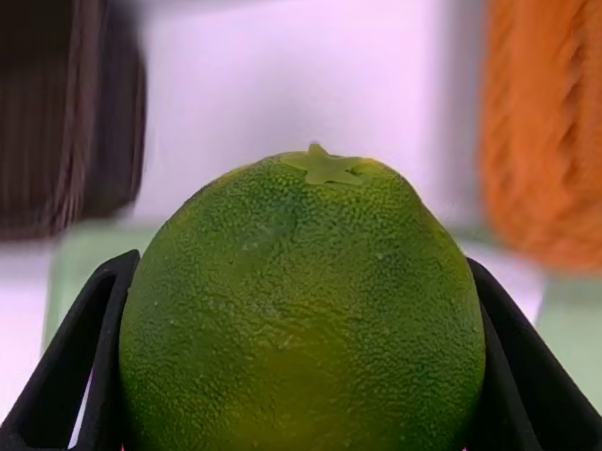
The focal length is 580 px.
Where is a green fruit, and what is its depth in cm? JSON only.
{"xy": [302, 349], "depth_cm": 8.1}
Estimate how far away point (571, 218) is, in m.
0.26
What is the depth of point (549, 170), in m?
0.29
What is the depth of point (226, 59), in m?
0.40
